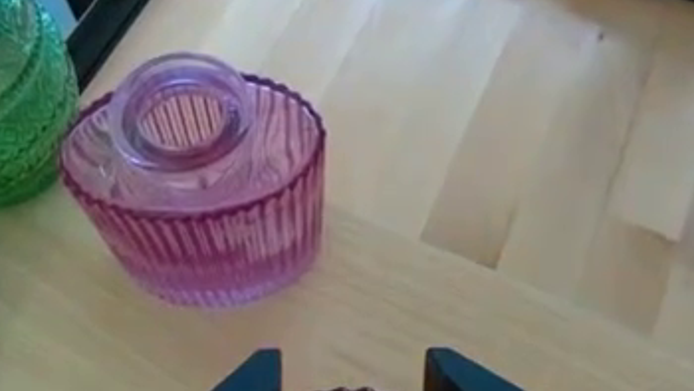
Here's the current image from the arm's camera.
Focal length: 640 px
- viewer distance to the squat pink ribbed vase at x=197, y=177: 0.145 metres
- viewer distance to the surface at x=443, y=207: 0.394 metres
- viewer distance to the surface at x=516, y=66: 0.447 metres
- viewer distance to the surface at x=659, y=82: 0.446 metres
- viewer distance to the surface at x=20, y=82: 0.176 metres
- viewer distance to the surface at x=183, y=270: 0.176 metres
